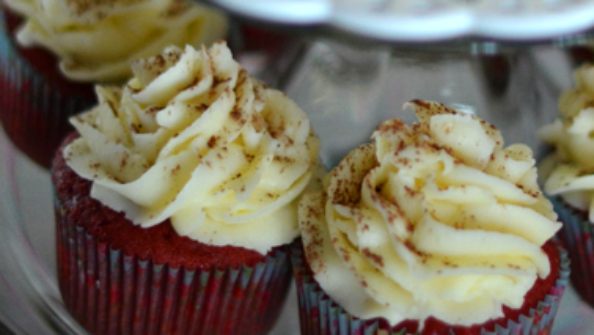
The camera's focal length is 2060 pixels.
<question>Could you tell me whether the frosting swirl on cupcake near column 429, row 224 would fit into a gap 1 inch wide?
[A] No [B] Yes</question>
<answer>A</answer>
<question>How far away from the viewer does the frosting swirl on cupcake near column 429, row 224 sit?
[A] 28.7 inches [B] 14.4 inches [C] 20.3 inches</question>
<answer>C</answer>
